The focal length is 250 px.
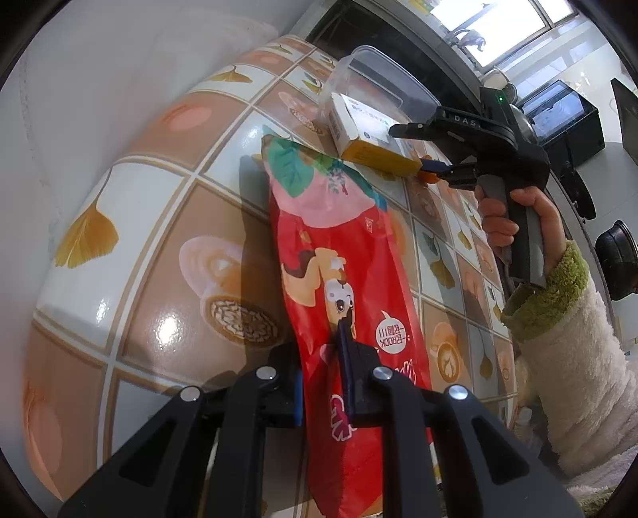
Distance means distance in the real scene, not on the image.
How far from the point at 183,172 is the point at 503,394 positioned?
43.7cm

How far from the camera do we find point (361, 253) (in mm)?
155

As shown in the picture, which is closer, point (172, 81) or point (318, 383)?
point (318, 383)

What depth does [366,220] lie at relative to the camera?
0.537ft

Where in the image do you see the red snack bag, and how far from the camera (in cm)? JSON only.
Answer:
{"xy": [351, 279], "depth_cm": 14.4}

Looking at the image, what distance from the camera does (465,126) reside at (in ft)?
0.55

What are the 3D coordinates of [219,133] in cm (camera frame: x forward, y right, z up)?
(13.4, -6.5, 8.9)

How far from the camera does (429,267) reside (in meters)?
0.23

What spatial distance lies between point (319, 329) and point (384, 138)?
21.3 centimetres

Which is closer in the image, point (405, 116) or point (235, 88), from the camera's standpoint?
point (235, 88)

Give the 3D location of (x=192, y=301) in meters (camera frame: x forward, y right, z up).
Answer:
(0.093, -0.053, -0.014)

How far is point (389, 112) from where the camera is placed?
0.25 metres

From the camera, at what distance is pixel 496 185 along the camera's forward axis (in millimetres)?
188

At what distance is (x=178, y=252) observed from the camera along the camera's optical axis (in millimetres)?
97

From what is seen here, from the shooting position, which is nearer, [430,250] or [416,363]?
[416,363]

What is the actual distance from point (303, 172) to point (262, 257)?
57 millimetres

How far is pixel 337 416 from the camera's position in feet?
0.30

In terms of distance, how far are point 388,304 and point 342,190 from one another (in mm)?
81
